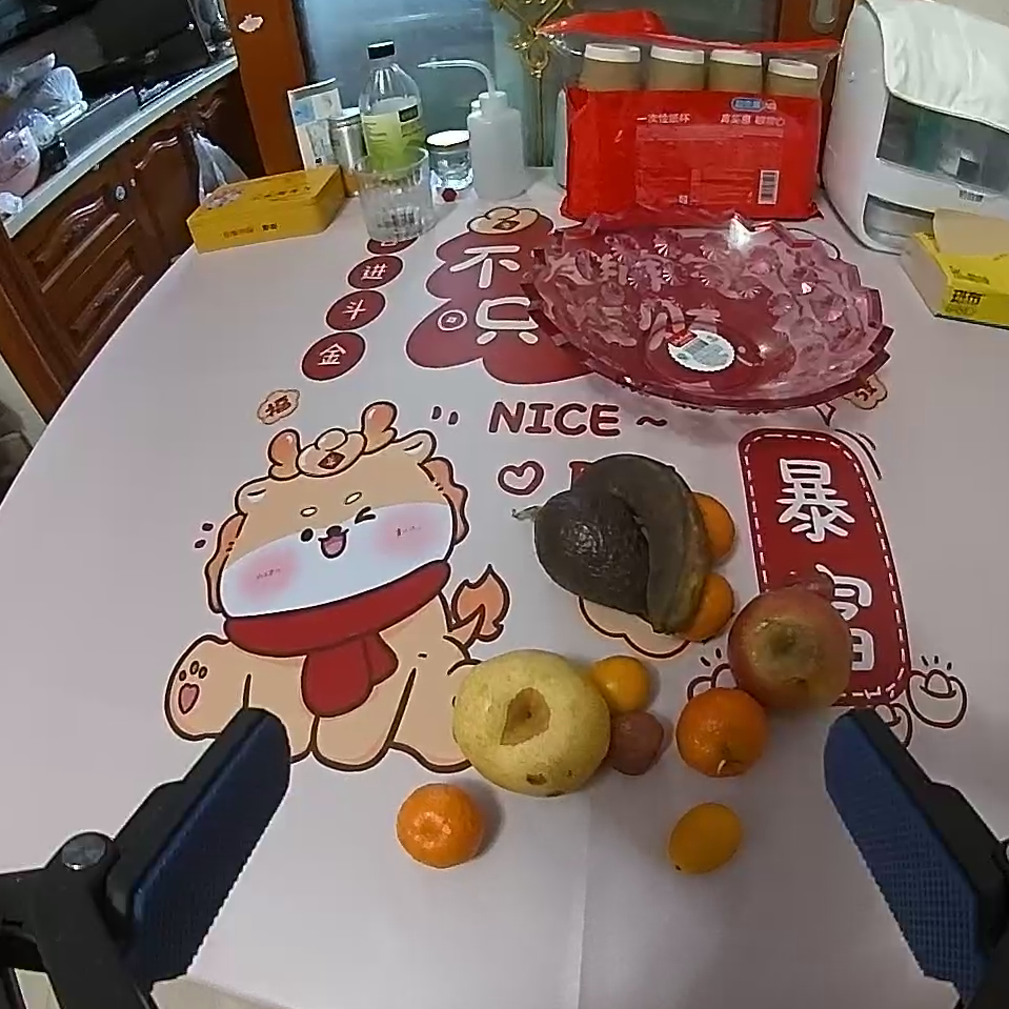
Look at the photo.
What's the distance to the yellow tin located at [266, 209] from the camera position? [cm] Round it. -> Roughly 63 cm
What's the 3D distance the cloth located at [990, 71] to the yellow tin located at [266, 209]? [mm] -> Roughly 801 mm
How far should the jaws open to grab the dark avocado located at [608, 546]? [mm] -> Roughly 60 mm
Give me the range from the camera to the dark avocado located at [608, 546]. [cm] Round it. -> Roughly 33 cm
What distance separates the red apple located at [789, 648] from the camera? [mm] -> Roughly 294 mm
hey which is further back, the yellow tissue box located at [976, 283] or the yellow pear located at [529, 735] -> The yellow tissue box
